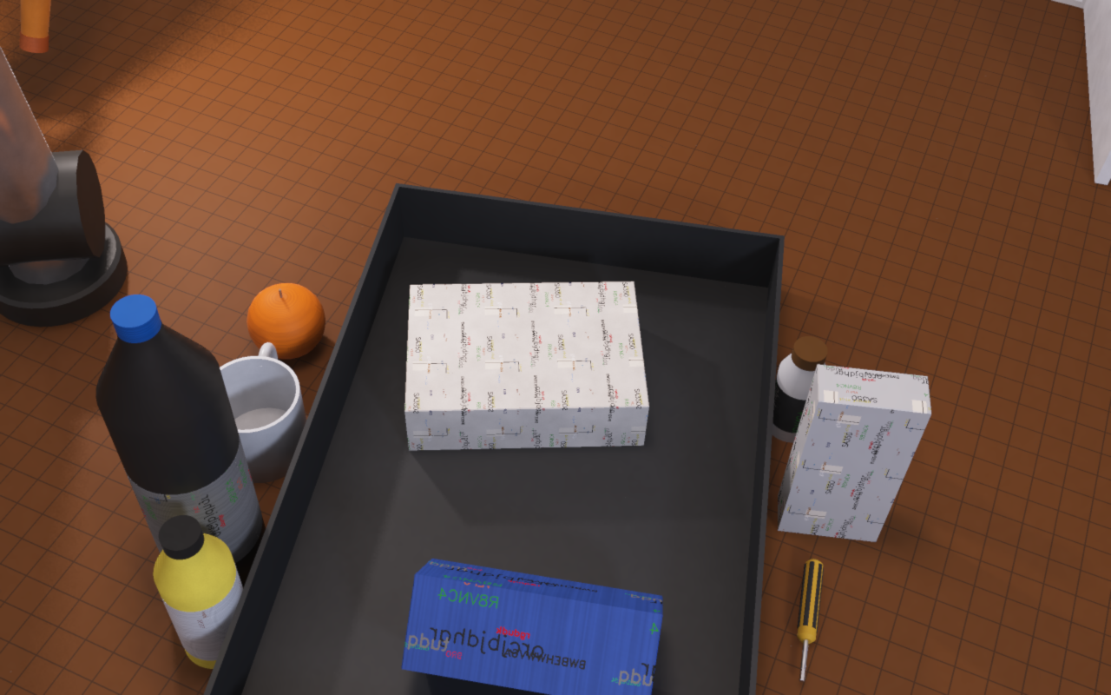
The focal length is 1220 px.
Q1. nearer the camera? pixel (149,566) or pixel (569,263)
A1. Pixel (149,566).

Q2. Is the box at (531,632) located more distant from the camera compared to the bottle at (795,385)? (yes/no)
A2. No.

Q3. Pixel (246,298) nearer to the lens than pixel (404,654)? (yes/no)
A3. No.

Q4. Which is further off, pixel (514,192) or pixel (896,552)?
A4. Pixel (514,192).

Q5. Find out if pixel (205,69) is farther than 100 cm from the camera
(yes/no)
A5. Yes.

